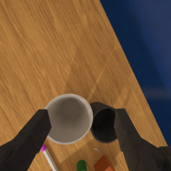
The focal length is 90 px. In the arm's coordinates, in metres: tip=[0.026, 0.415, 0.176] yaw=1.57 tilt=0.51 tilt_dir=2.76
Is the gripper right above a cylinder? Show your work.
Cylinder: pixel (81, 166)
Where the gripper would land: (76, 101)
Gap right in the image ≈ 0.012 m
Gap up in the image ≈ -0.161 m
Image right, in the arm's axes = (cos(yaw), sin(yaw)) = (cos(1.57), sin(1.57)) = (0.001, 1.000)
Image up, in the arm's axes = (-sin(yaw), cos(yaw)) = (-1.000, 0.001)
Move = gap right * image right + gap up * image up = 0.012 * (0.001, 1.000) + (-0.161) * (-1.000, 0.001) = (0.161, 0.012) m
Goal = tip + move = (0.026, 0.415) + (0.161, 0.012) = (0.187, 0.427) m
Distance to move = sqrt(0.161^2 + 0.012^2) = 0.161 m
Lined up (within 0.02 m)? 0.161 >= 0.02, so no
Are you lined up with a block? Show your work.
Block: pixel (103, 165)
Where the gripper would land: (76, 101)
Gap right in the image ≈ 0.070 m
Gap up in the image ≈ -0.165 m
Image right, in the arm's axes = (cos(yaw), sin(yaw)) = (cos(1.57), sin(1.57)) = (0.001, 1.000)
Image up, in the arm's axes = (-sin(yaw), cos(yaw)) = (-1.000, 0.001)
Move = gap right * image right + gap up * image up = 0.070 * (0.001, 1.000) + (-0.165) * (-1.000, 0.001) = (0.165, 0.070) m
Goal = tip + move = (0.026, 0.415) + (0.165, 0.070) = (0.191, 0.485) m
Distance to move = sqrt(0.165^2 + 0.070^2) = 0.179 m
Lined up (within 0.02 m)? 0.179 >= 0.02, so no
